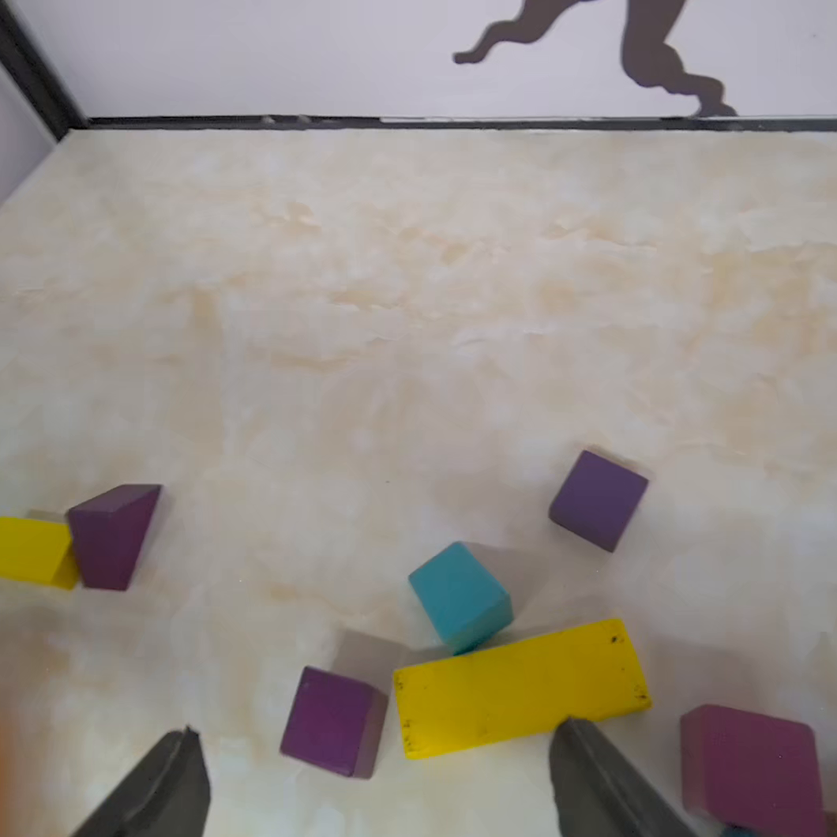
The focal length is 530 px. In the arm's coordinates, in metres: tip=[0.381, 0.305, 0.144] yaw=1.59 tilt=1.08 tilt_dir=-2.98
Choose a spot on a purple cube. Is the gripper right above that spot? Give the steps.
Purple cube: at (331, 738)
Spot straight below the gripper: (466, 804)
Gap right in the image ≈ -0.044 m
Gap up in the image ≈ 0.018 m
Image right, in the arm's axes = (cos(yaw), sin(yaw)) = (cos(1.59), sin(1.59)) = (-0.019, 1.000)
Image up, in the arm's axes = (-sin(yaw), cos(yaw)) = (-1.000, -0.019)
Move = gap right · image right + gap up · image up = -0.044 · (-0.019, 1.000) + 0.018 · (-1.000, -0.019) = (-0.017, -0.044) m
New position = tip + move = (0.381, 0.305) + (-0.017, -0.044) = (0.364, 0.261) m
Length of the move = √((-0.017)² + (-0.044)²) = 0.047 m
Lined up (within 0.02 m)? 0.047 ≥ 0.02, so no
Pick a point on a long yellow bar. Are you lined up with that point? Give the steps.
Long yellow bar: at (504, 692)
Spot straight below the gripper: (466, 804)
Gap right in the image ≈ 0.019 m
Gap up in the image ≈ 0.033 m
Image right, in the arm's axes = (cos(yaw), sin(yaw)) = (cos(1.59), sin(1.59)) = (-0.019, 1.000)
Image up, in the arm's axes = (-sin(yaw), cos(yaw)) = (-1.000, -0.019)
Move = gap right · image right + gap up · image up = 0.019 · (-0.019, 1.000) + 0.033 · (-1.000, -0.019) = (-0.033, 0.018) m
New position = tip + move = (0.381, 0.305) + (-0.033, 0.018) = (0.348, 0.323) m
Length of the move = √((-0.033)² + 0.018²) = 0.038 m
Lined up (within 0.02 m)? 0.038 ≥ 0.02, so no
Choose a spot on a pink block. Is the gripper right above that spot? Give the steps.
Pink block: at (747, 755)
Spot straight below the gripper: (466, 804)
Gap right in the image ≈ 0.089 m
Gap up in the image ≈ 0.010 m
Image right, in the arm's axes = (cos(yaw), sin(yaw)) = (cos(1.59), sin(1.59)) = (-0.019, 1.000)
Image up, in the arm's axes = (-sin(yaw), cos(yaw)) = (-1.000, -0.019)
Move = gap right · image right + gap up · image up = 0.089 · (-0.019, 1.000) + 0.010 · (-1.000, -0.019) = (-0.012, 0.089) m
New position = tip + move = (0.381, 0.305) + (-0.012, 0.089) = (0.369, 0.394) m
Length of the move = √((-0.012)² + 0.089²) = 0.090 m
Lined up (within 0.02 m)? 0.090 ≥ 0.02, so no
